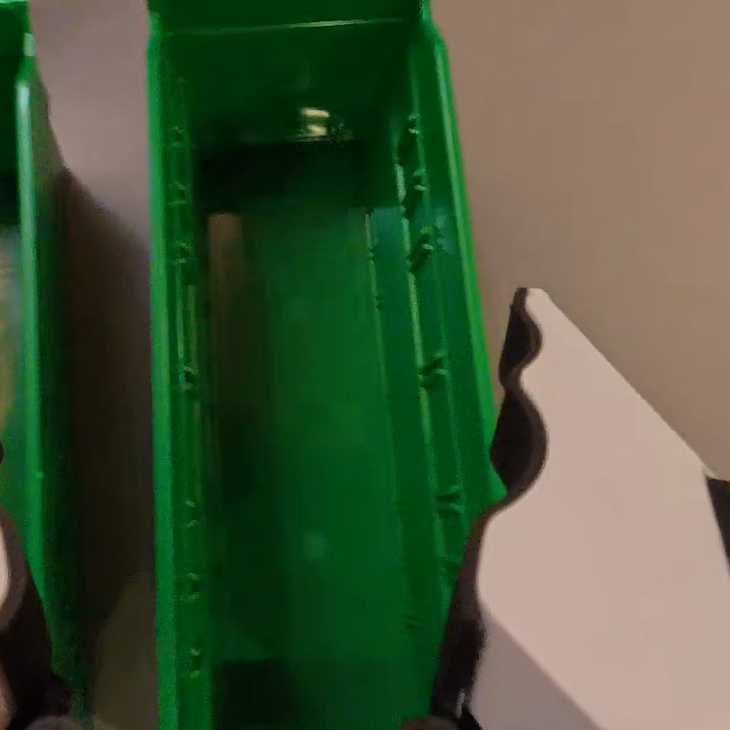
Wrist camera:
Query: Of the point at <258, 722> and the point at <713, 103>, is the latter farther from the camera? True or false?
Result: true
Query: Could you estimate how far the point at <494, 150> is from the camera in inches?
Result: The camera sees the point at <494, 150> at a depth of 14.4 in.
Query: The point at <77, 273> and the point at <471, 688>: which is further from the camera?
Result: Of the point at <77, 273> and the point at <471, 688>, the one with the larger depth is the point at <77, 273>.
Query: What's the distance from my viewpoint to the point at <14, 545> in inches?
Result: The range from the camera to the point at <14, 545> is 2.8 in.
